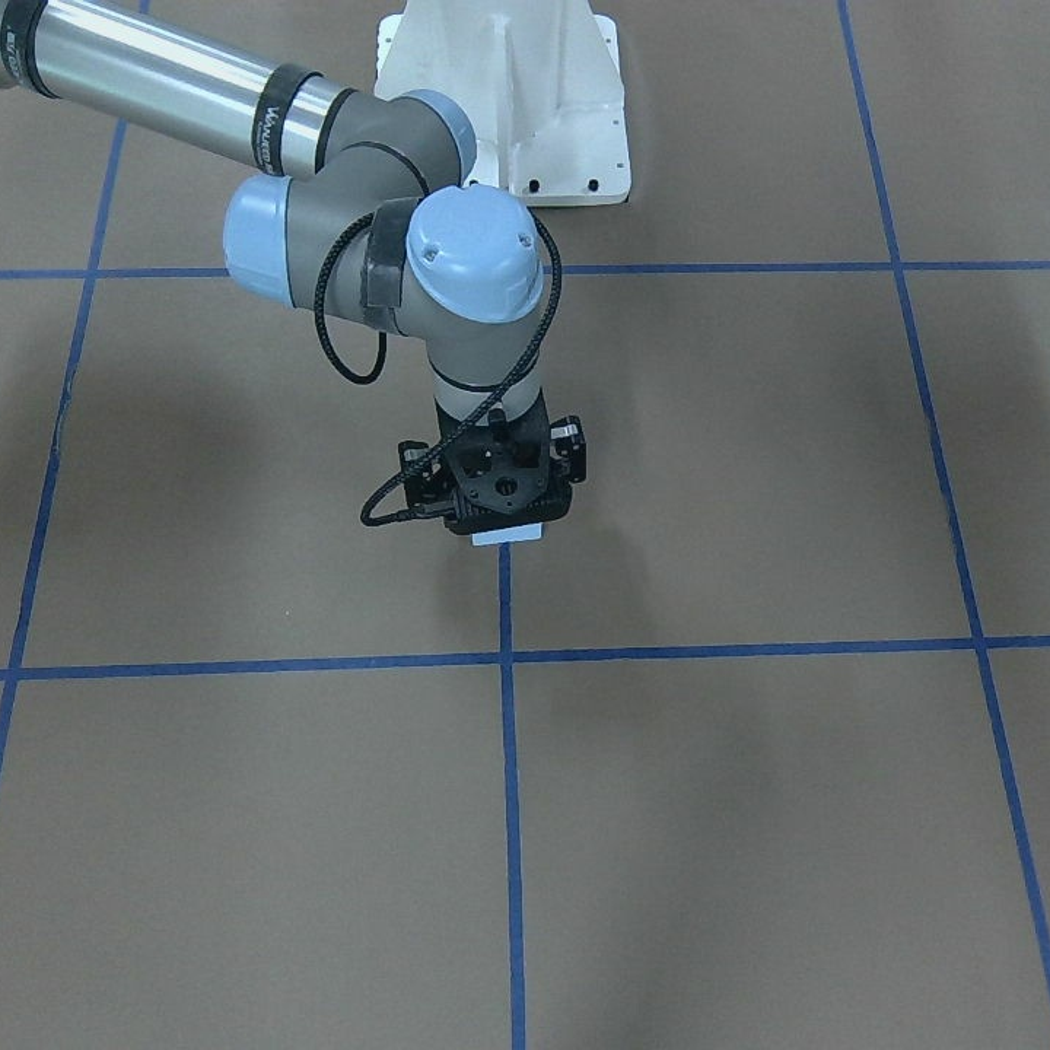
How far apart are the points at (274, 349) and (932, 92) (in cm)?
77.6
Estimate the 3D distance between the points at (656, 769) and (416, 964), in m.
0.231
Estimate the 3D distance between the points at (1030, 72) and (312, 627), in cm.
99.9
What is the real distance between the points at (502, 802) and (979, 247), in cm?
74.0
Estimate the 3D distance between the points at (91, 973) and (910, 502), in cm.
76.3
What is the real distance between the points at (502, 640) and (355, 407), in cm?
26.3
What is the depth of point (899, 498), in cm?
91.6
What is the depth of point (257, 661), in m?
0.822
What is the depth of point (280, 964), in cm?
73.1
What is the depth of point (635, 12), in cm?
114.9
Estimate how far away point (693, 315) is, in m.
0.988
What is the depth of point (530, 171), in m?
1.027
